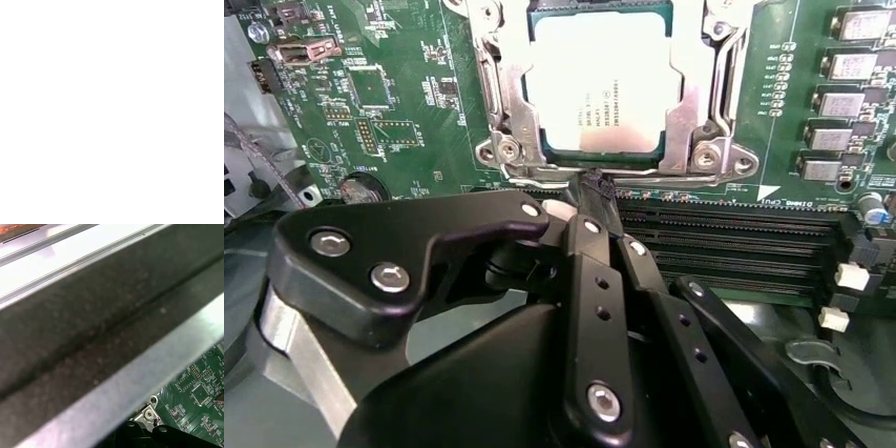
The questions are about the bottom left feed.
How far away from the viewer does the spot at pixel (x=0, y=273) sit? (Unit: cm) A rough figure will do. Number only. 19
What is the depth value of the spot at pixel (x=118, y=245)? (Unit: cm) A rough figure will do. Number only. 23
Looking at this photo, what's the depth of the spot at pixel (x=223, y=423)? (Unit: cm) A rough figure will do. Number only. 19
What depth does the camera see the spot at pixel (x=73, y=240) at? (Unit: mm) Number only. 218
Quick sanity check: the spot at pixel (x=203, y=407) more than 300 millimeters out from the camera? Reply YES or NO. NO.
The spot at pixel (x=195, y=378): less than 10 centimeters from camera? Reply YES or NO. NO.
